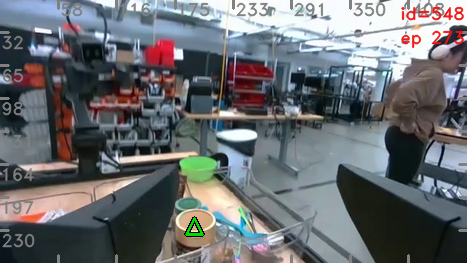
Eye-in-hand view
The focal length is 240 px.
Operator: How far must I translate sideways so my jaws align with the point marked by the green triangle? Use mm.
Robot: Left by 69 mm
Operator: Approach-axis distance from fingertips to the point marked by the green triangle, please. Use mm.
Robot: 172 mm
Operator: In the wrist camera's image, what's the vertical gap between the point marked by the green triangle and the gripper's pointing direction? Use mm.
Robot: Down by 188 mm
